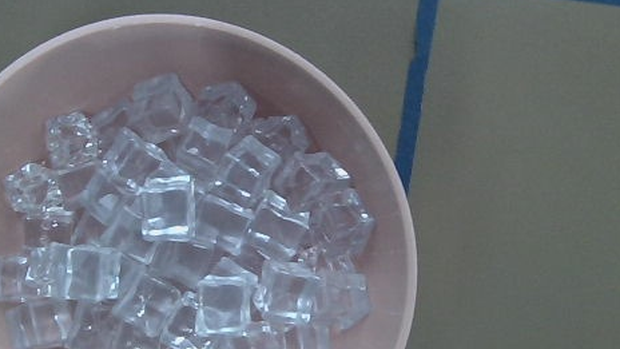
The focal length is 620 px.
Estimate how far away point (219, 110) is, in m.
0.288
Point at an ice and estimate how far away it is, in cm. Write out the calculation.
Position in the image: (40, 322)
Edge pixels: (8, 329), (69, 320)
Apparent size = √((69 - 8)² + (329 - 320)²) = 62 px
True size ≈ 2.9 cm
Distance from the camera = focal length × true size / apparent size = 620 × 2.9 / 62 = 29.0 cm
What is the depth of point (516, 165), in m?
0.330
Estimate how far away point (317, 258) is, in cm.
28.8
